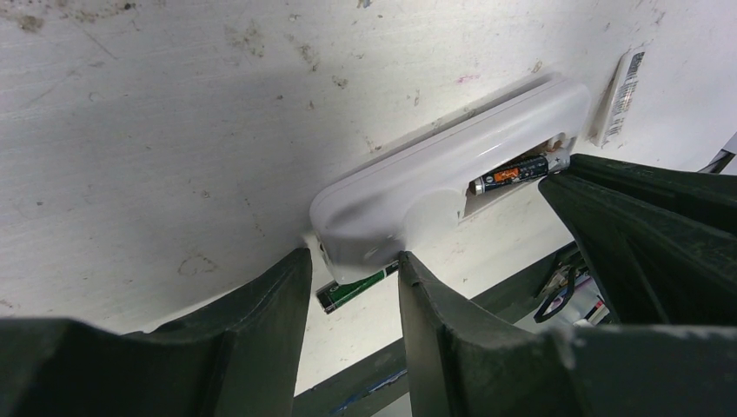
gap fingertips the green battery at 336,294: 3.2 centimetres
